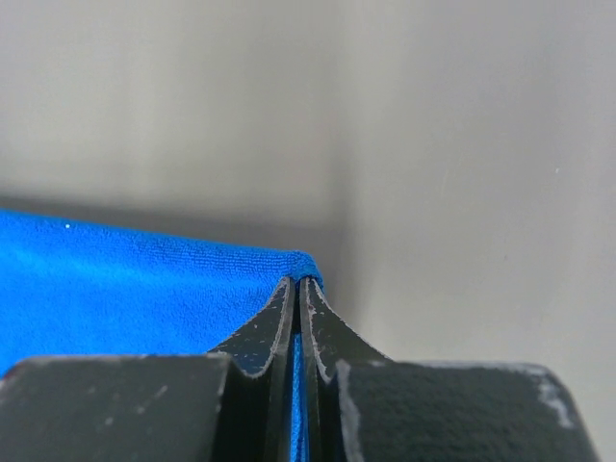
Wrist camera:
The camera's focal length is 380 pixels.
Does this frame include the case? no
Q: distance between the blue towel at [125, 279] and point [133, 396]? approx. 15.1cm
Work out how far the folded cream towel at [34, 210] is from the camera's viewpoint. not visible
